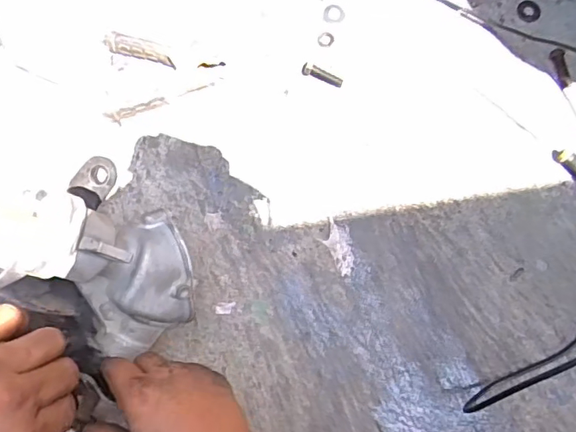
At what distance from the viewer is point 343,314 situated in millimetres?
532

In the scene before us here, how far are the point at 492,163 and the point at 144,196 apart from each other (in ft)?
1.278

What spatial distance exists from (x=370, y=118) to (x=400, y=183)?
0.084m

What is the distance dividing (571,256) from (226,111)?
412 millimetres

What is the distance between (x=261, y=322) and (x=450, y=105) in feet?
1.068

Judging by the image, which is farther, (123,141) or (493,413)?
(123,141)

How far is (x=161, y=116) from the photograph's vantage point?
580 mm

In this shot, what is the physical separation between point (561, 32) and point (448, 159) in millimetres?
223

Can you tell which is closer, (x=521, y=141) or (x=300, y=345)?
(x=300, y=345)

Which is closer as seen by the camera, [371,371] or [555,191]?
[371,371]

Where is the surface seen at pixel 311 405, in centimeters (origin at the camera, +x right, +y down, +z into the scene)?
(2.4, 18.8, 51.5)

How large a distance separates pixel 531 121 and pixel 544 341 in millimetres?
249

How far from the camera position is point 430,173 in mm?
576

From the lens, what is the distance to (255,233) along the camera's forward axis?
552 millimetres

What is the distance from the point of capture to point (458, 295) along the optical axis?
54.4cm

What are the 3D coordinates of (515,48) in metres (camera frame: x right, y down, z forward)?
(0.273, -0.200, 0.614)

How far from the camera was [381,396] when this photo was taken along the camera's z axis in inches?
20.38

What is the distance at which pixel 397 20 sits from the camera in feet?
2.032

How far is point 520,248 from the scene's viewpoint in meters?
0.565

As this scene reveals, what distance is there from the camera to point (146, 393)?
348 mm

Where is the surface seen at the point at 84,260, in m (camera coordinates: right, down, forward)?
(-0.155, 0.034, 0.395)
